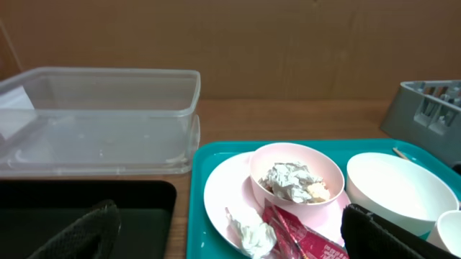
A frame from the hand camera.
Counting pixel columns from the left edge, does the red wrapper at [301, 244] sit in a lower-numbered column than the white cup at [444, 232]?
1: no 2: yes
2
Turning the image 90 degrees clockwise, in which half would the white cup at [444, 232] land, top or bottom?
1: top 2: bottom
2
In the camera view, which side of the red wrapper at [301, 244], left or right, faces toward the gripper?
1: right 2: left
2
